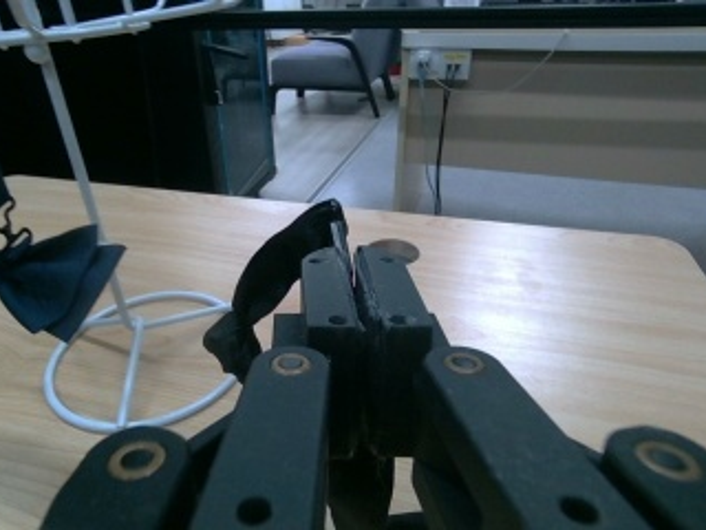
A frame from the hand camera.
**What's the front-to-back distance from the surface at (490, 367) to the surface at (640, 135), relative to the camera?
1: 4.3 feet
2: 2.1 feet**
1

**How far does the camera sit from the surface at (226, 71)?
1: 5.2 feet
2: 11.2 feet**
1

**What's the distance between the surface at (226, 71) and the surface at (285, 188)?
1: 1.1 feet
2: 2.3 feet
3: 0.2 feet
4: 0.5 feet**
2

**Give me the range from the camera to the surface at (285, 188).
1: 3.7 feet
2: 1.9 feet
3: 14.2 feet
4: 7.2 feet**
4

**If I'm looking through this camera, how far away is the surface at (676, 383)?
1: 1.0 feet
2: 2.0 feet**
1

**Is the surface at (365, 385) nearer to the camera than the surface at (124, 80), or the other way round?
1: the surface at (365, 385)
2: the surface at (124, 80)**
1

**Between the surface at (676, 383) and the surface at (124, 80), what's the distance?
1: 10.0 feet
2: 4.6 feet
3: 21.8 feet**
2

